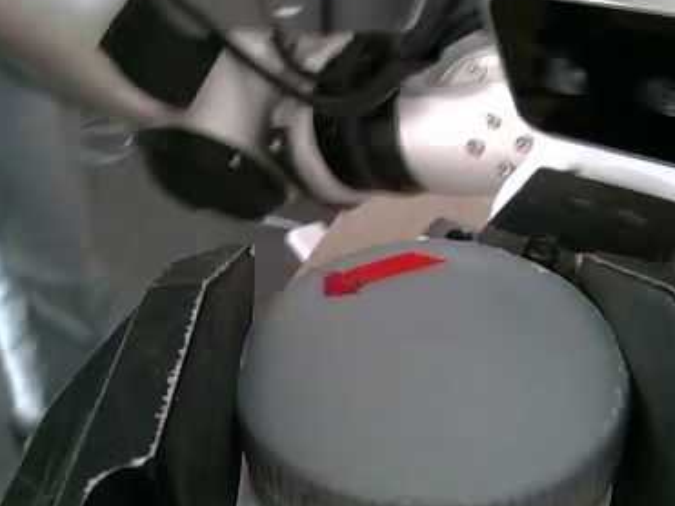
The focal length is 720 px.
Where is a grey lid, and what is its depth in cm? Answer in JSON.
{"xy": [426, 384], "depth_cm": 8.0}
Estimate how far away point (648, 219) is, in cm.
12.4
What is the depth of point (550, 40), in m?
0.111
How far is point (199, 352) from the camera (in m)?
0.073
